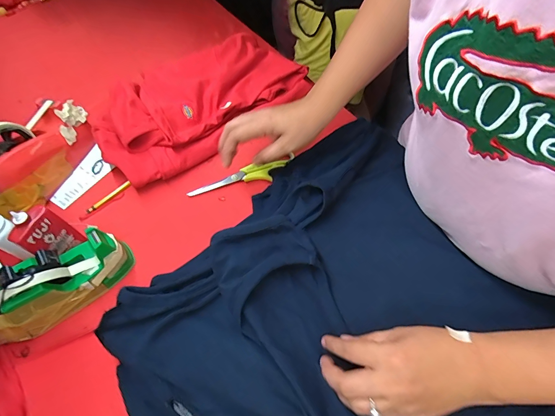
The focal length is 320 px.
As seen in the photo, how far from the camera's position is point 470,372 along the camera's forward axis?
0.288 meters

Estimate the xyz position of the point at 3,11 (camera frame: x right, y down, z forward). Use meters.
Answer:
(-0.780, -0.563, 0.958)

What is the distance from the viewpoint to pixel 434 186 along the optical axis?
35.9 centimetres

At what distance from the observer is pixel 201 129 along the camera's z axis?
1.931 ft

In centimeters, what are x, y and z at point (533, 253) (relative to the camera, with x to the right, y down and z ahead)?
(23.0, 4.1, 28.5)

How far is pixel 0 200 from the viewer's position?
51.0cm

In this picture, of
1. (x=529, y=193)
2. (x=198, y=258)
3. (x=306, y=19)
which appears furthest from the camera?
(x=306, y=19)

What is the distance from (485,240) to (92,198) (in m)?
0.585

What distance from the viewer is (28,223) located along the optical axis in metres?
0.426

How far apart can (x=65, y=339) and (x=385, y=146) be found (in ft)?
1.812

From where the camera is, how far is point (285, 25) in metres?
1.409

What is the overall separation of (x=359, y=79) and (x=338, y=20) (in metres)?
0.441

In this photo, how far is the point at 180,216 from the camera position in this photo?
53.9cm

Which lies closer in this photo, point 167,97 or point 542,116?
point 542,116

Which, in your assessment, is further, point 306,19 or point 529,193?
point 306,19

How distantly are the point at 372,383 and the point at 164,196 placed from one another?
42.1cm

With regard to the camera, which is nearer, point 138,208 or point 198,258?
point 198,258

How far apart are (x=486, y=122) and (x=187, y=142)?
457mm

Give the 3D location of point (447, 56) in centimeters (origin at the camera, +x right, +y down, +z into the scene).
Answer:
(13.2, -11.7, 24.9)

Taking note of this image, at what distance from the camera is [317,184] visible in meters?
0.469

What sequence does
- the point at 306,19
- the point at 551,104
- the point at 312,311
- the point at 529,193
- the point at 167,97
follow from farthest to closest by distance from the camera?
the point at 306,19 > the point at 167,97 > the point at 312,311 > the point at 529,193 > the point at 551,104

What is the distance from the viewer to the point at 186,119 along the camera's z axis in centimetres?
60.4
